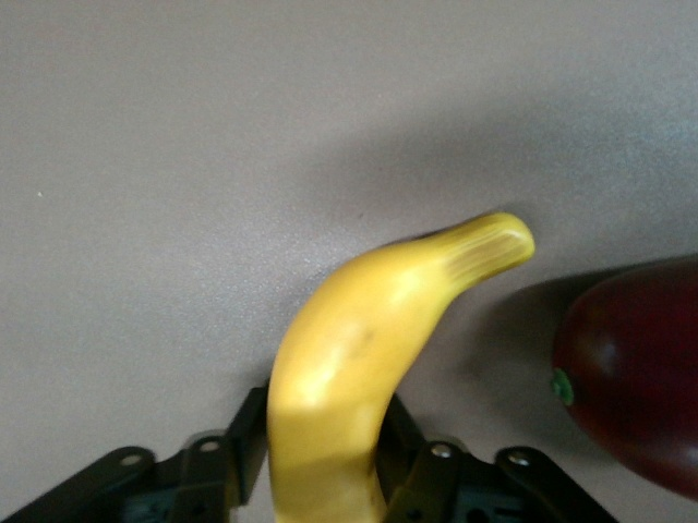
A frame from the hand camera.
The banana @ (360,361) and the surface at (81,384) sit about five inches from each other.
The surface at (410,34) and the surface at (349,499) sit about six inches from each other.
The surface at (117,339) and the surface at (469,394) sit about five inches from each other.
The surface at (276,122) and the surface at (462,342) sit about four inches from each other.
